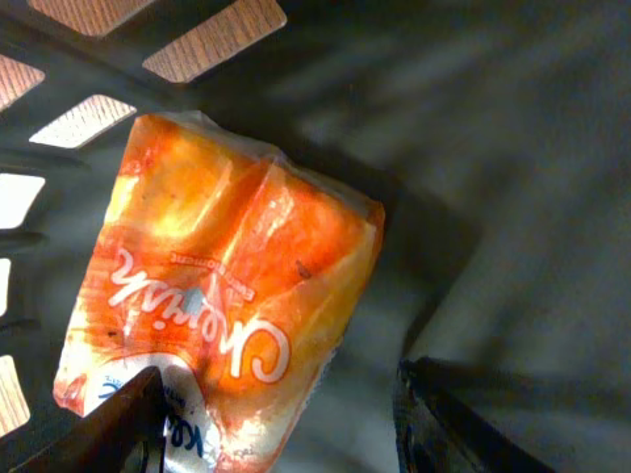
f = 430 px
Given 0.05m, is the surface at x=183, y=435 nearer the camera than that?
nope
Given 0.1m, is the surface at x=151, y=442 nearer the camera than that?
yep
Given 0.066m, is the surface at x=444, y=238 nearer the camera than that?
nope
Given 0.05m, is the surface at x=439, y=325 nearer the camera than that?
nope
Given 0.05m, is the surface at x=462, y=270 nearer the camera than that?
nope
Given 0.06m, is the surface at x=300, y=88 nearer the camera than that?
nope
